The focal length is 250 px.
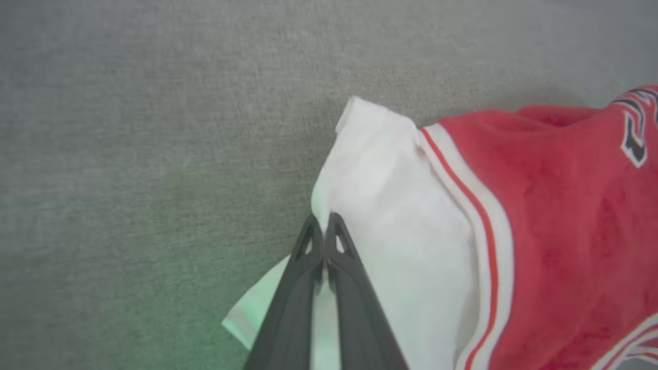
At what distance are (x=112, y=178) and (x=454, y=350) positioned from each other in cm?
16.8

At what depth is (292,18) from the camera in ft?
0.462

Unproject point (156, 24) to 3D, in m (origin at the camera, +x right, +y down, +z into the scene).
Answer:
(-0.084, -0.075, 0.121)

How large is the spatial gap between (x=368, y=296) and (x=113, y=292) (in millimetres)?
99

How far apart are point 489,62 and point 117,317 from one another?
10.01 inches

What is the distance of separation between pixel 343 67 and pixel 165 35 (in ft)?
0.299

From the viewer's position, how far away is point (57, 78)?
10.4 centimetres

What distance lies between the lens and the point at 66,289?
0.091 m

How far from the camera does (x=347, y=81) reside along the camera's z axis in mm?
141

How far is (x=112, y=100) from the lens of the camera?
10.8cm

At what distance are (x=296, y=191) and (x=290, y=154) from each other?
0.061 ft

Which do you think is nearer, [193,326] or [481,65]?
[193,326]

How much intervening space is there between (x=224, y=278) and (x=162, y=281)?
24mm

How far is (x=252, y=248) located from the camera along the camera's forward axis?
0.361 feet

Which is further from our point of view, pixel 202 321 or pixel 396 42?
pixel 396 42

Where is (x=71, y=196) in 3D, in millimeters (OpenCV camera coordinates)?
(-103, 8, 98)

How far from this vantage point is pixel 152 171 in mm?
107

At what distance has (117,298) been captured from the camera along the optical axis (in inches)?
3.72

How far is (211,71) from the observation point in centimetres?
12.2

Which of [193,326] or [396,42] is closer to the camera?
[193,326]

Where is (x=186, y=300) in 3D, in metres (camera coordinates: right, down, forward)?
(-0.057, 0.050, 0.100)
